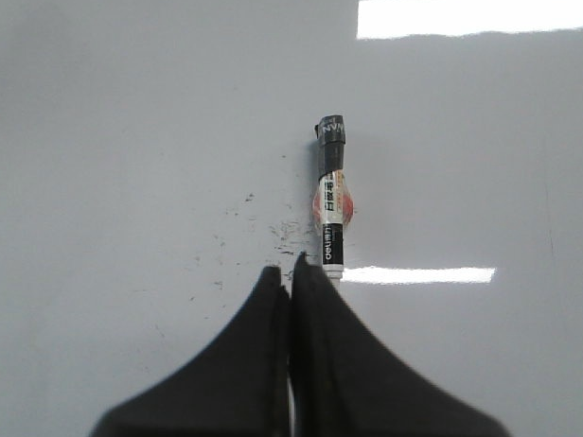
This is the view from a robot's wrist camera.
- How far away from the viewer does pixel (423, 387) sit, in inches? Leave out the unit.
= 2.8
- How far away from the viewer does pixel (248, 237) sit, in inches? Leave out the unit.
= 13.7
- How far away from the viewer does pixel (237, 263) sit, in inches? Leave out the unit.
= 13.6
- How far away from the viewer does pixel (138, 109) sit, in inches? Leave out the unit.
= 14.6
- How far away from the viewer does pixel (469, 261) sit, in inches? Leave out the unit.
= 13.3
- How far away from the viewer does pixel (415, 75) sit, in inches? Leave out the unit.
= 14.4
